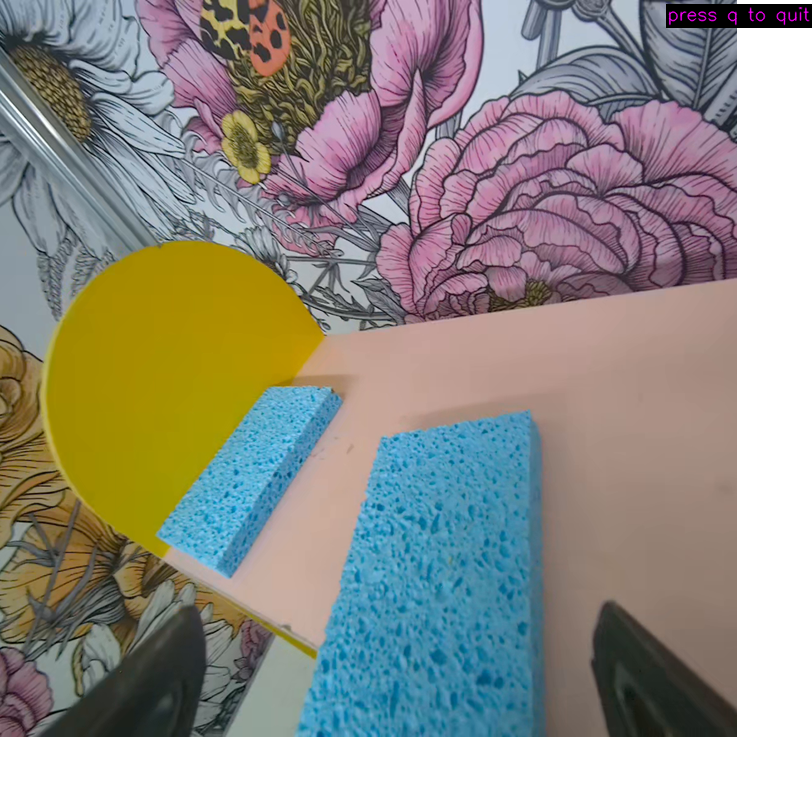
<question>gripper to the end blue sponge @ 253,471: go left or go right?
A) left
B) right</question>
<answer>A) left</answer>
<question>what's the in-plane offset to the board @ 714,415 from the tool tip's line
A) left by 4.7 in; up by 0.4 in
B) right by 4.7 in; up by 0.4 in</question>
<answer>B) right by 4.7 in; up by 0.4 in</answer>
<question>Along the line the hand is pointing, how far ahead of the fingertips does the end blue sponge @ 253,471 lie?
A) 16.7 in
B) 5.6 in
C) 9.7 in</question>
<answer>B) 5.6 in</answer>
